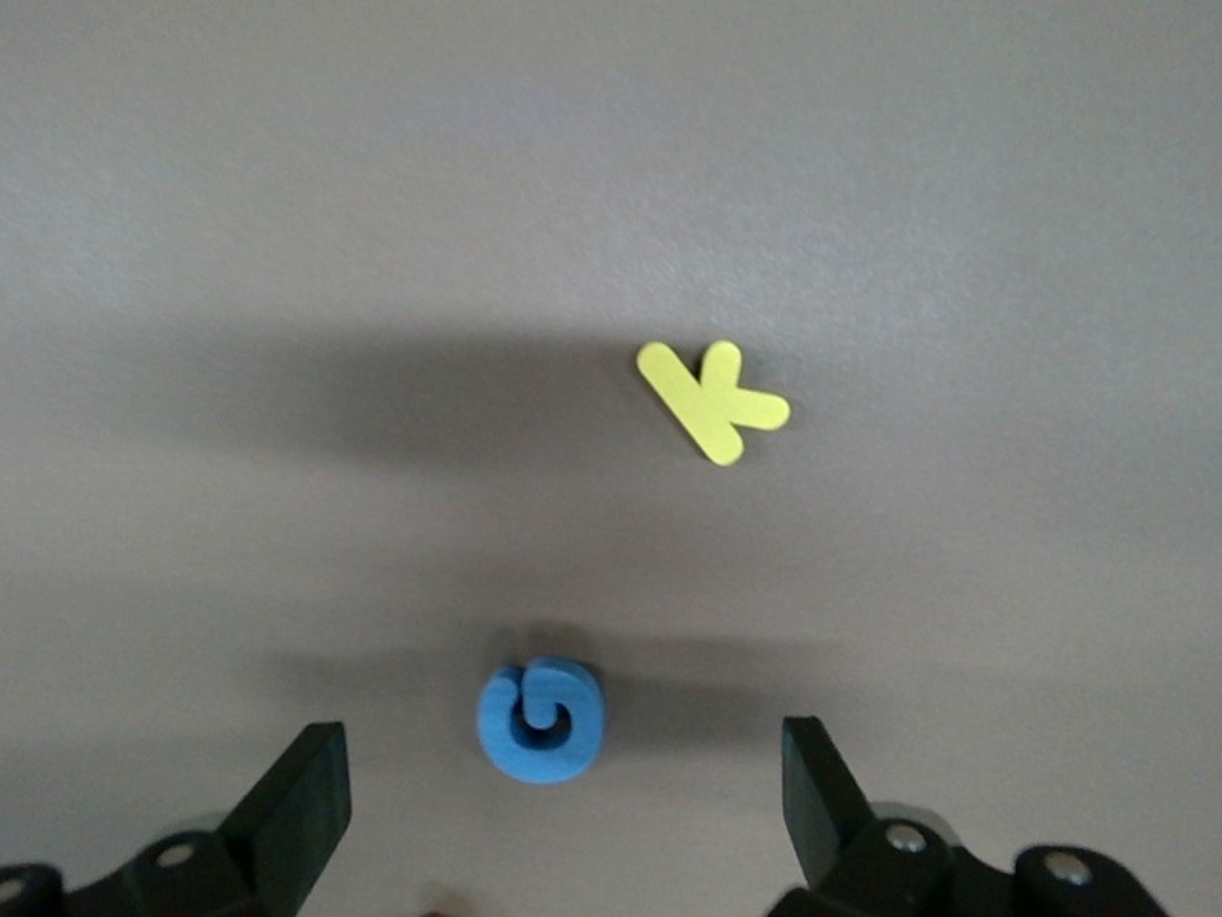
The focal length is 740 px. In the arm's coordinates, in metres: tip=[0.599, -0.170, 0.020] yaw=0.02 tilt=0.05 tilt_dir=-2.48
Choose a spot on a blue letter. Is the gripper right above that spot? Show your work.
Blue letter: pixel (541, 719)
Going straight down, the gripper lands at: (573, 691)
Error right in the image ≈ -0.008 m
Error up in the image ≈ -0.009 m
Image right, in the arm's axes = (cos(yaw), sin(yaw)) = (cos(0.02), sin(0.02)) = (1.000, 0.020)
Image up, in the arm's axes = (-sin(yaw), cos(yaw)) = (-0.020, 1.000)
Move = error right × image right + error up × image up = -0.008 × (1.000, 0.020) + (-0.009) × (-0.020, 1.000) = (-0.008, -0.009) m
Target = tip + move = (0.599, -0.170) + (-0.008, -0.009) = (0.591, -0.179) m
Distance to move = √((-0.008)² + (-0.009)²) = 0.012 m
Lined up (within 0.02 m)? 0.012 < 0.02, so yes
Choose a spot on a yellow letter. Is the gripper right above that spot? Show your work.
Yellow letter: pixel (713, 394)
Going straight down, the gripper lands at: (573, 691)
Error right in the image ≈ 0.034 m
Error up in the image ≈ 0.072 m
Image right, in the arm's axes = (cos(yaw), sin(yaw)) = (cos(0.02), sin(0.02)) = (1.000, 0.020)
Image up, in the arm's axes = (-sin(yaw), cos(yaw)) = (-0.020, 1.000)
Move = error right × image right + error up × image up = 0.034 × (1.000, 0.020) + 0.072 × (-0.020, 1.000) = (0.033, 0.073) m
Target = tip + move = (0.599, -0.170) + (0.033, 0.073) = (0.632, -0.097) m
Distance to move = √(0.033² + 0.073²) = 0.080 m
Lined up (within 0.02 m)? 0.080 ≥ 0.02, so no
